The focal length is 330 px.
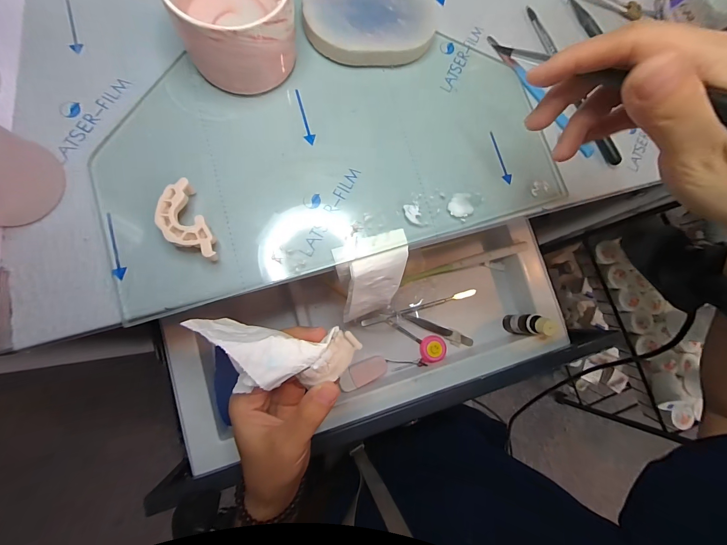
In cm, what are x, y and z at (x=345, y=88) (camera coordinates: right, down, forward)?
(-1.5, -15.0, 26.7)

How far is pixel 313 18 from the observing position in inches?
10.05

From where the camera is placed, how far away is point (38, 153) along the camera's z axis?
0.22m

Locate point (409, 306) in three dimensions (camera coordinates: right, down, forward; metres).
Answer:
(0.058, 0.044, 0.415)

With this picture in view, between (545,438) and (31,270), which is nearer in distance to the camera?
(31,270)

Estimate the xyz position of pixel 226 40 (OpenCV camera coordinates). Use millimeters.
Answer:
(-85, -144, 204)

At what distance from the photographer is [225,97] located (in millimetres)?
256

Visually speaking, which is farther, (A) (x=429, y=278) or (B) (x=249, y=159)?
(A) (x=429, y=278)

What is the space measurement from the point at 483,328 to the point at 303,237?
0.30 meters

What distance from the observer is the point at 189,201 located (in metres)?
0.23

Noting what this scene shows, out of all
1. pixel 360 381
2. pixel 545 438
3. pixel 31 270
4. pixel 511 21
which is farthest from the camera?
pixel 545 438

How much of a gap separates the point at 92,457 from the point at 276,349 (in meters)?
1.06

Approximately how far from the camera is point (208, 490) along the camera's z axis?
285 millimetres

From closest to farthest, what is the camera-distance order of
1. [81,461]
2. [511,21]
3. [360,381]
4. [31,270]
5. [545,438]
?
[31,270]
[511,21]
[360,381]
[81,461]
[545,438]

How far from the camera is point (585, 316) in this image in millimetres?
1009

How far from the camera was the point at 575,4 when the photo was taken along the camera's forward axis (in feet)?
1.02

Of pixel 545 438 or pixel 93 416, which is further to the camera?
pixel 545 438

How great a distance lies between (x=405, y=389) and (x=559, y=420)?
0.98 meters

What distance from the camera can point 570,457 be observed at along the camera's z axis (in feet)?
3.44

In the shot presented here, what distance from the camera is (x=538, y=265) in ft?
1.35

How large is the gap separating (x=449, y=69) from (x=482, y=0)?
89 millimetres

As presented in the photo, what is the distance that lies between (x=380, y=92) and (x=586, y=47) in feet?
0.52

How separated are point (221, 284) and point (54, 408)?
95.5 cm
